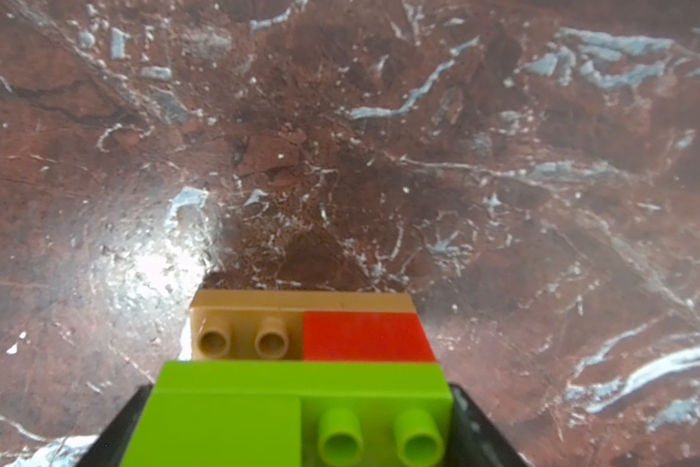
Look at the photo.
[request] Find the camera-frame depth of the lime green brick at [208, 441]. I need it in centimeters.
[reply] It's about 7.5 cm away.
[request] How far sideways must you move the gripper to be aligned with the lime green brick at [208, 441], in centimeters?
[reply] Close to 1.7 cm to the left.
